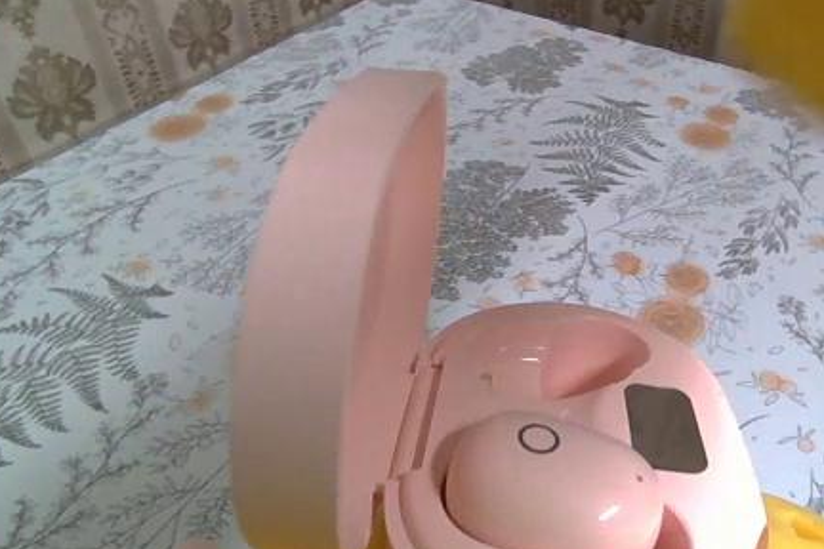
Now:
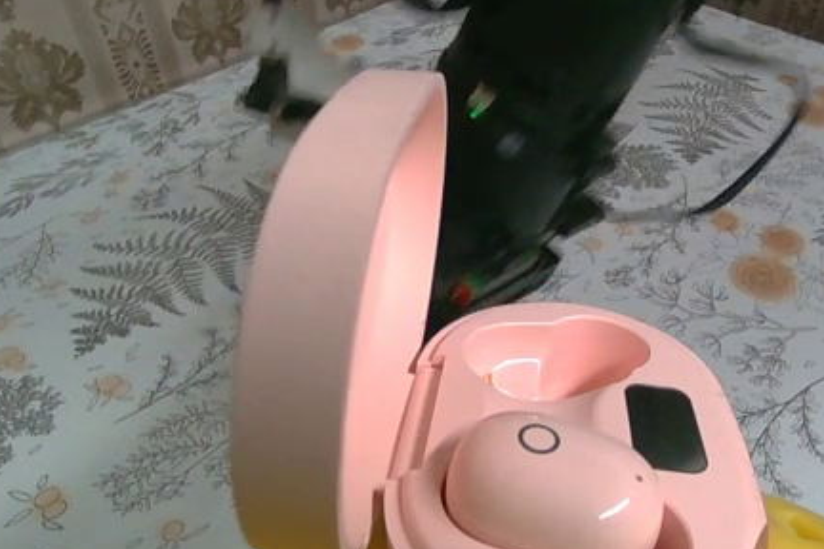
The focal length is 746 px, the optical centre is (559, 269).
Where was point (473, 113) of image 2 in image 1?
hidden
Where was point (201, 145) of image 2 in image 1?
[52, 240]
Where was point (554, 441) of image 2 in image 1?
moved
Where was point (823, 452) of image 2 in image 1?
hidden
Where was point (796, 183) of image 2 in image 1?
[695, 214]
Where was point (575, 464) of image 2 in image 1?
moved
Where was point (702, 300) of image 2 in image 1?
hidden
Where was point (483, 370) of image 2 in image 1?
moved
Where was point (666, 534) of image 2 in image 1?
moved
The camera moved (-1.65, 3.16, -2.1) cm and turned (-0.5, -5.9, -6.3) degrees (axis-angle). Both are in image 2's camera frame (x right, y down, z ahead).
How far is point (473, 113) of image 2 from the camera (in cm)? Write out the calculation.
In image 1: hidden, so can't triangulate
Depth by eye ≈ 22.2 cm
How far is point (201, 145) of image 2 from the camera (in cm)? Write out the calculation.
In image 1: (52, 240)
Lens distortion: small
Without the rotation = (52, 240) rotated by (0.5, 5.9, 6.3) degrees = (163, 187)
Parallax in y = 187 − 145 = 42 px
Pixels from centre = 187 − 269 = -82 px
Depth = (focal length × move down − pixels from centre × move ahead) ÷ parallax = (746 × 3.16 − (-82) × (-2.1)) ÷ 42 = (2357.36 − 172.2) ÷ 42 = 2185.16 ÷ 42 = 52.0 cm
